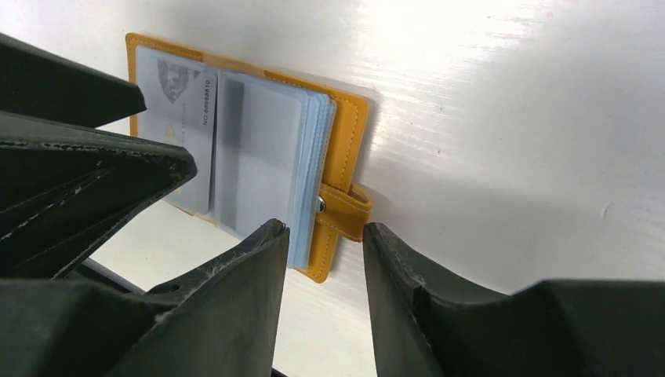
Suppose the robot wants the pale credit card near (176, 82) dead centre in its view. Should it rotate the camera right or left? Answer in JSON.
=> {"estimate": "left"}
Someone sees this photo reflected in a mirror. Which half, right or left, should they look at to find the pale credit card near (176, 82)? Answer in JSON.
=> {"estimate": "right"}
